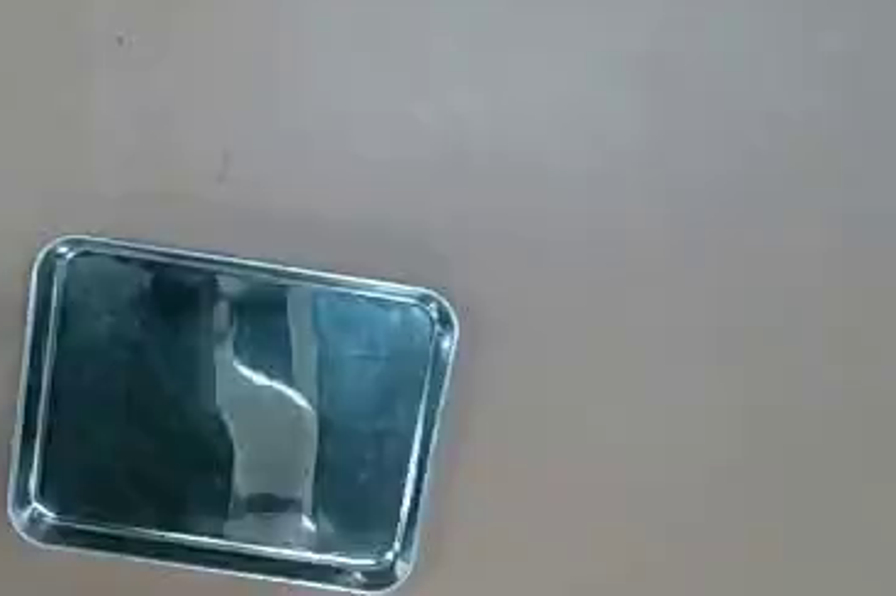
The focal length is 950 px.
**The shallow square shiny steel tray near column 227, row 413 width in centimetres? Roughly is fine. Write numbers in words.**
twenty-seven centimetres

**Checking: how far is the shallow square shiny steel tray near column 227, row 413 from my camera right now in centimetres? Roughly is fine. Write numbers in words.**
sixty-one centimetres

